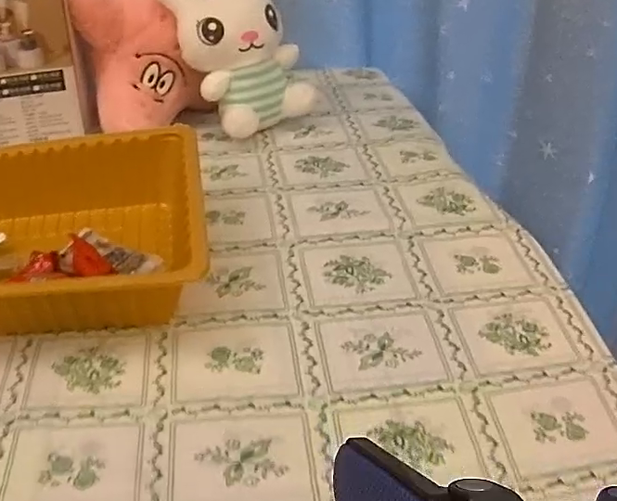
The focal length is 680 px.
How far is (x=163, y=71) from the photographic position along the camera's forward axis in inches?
28.80

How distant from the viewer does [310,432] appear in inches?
16.37

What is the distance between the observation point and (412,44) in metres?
0.976

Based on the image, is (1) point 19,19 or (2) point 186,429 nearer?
(2) point 186,429

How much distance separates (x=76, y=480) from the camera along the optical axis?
37.6 cm

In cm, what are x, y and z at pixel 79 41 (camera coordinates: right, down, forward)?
(-24.5, -23.6, 71.6)

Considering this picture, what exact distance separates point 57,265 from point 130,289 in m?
0.102

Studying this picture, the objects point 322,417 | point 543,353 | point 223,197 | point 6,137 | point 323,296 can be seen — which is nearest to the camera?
point 322,417

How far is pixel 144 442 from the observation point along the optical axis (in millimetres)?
404

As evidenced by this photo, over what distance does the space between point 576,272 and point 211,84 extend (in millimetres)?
709

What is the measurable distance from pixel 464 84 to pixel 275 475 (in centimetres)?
76.2

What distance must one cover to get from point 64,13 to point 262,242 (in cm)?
33.6

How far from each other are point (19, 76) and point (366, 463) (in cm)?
70.1

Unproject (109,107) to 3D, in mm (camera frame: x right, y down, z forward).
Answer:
(-209, -156, 714)

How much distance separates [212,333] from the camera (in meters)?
0.488

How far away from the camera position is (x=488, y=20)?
0.943 metres

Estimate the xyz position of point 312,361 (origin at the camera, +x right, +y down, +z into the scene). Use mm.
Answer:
(4, 74, 468)

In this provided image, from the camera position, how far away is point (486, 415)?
428 mm

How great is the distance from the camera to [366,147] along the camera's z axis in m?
0.730

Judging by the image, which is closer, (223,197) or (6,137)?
(223,197)

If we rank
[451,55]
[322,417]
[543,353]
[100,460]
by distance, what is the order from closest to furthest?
[100,460] < [322,417] < [543,353] < [451,55]

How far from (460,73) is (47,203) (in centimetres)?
64.9
